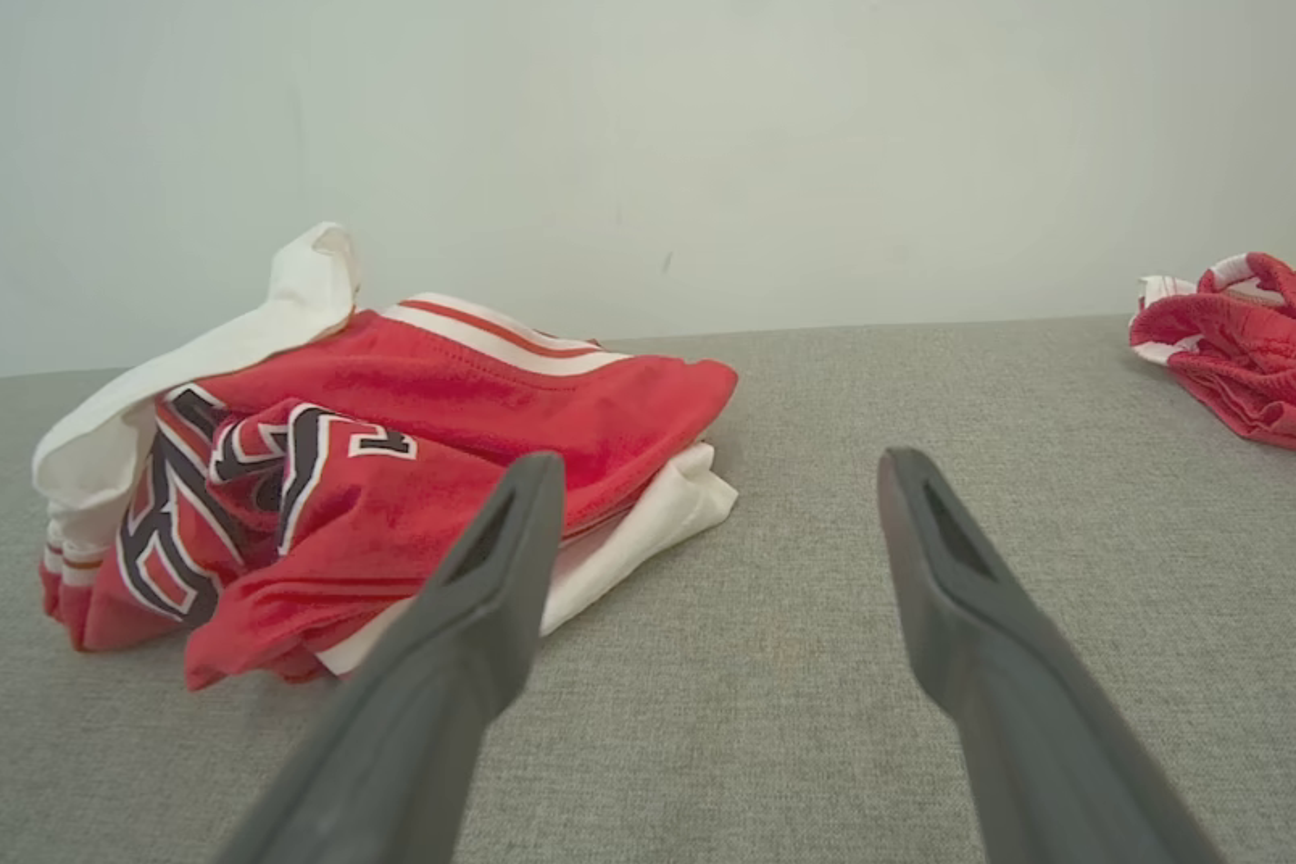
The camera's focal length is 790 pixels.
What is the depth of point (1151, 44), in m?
0.53
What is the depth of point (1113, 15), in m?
0.53
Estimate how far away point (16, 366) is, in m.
0.72
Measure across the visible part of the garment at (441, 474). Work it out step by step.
Physical size ~ 20.2 cm
Opposite edges: (49, 540), (705, 430)
Size in the image = sqrt((705 - 49)**2 + (540 - 430)**2) = 665 px
